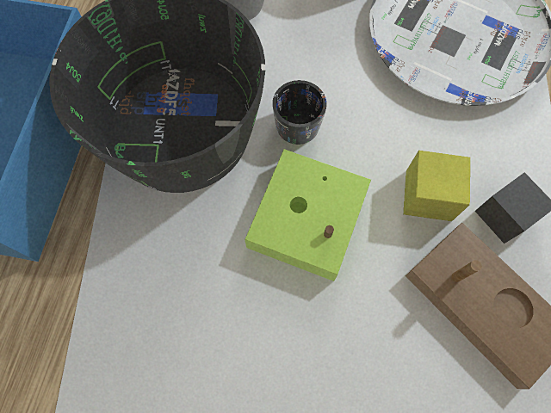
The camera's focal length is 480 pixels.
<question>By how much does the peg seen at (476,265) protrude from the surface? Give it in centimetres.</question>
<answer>approximately 4.3 centimeters</answer>
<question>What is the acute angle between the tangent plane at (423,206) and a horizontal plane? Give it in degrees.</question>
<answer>approximately 90 deg</answer>
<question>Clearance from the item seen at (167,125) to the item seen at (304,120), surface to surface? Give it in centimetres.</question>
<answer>approximately 1.4 centimeters</answer>
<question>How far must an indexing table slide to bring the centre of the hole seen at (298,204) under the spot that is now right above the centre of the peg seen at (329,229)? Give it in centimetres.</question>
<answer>approximately 3.6 centimeters</answer>
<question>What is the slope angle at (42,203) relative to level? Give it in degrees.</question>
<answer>approximately 90 deg</answer>
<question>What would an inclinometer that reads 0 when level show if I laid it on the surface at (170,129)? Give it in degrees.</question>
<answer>approximately 0 deg</answer>
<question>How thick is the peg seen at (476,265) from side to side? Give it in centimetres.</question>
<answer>approximately 0.8 centimeters</answer>
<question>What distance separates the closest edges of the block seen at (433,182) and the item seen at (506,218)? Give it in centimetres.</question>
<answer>approximately 2.1 centimeters</answer>
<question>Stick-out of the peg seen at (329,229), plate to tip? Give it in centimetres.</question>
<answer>approximately 1.4 centimeters</answer>
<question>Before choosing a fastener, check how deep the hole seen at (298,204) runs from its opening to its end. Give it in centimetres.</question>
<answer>approximately 1.4 centimeters</answer>
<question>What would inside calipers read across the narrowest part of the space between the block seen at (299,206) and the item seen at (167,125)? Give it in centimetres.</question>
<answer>approximately 3.3 centimeters</answer>
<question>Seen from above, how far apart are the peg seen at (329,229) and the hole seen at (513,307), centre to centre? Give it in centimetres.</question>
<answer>approximately 16.2 centimeters</answer>
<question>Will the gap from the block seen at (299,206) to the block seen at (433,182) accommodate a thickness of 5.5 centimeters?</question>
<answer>no</answer>
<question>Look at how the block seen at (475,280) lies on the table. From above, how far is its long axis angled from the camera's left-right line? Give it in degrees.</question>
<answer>approximately 49 deg</answer>
